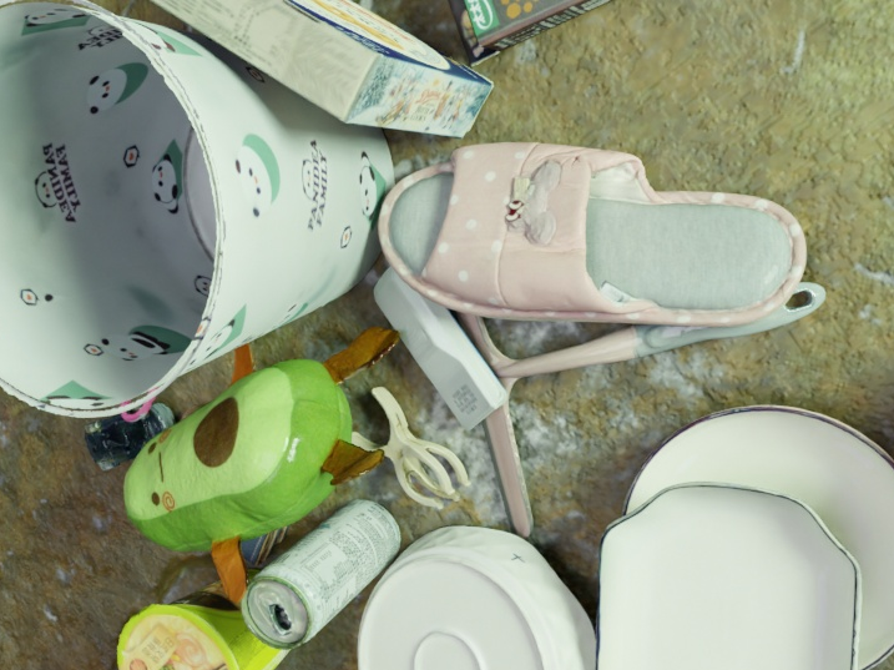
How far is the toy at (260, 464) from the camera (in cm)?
80.9
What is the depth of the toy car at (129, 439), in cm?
95.1
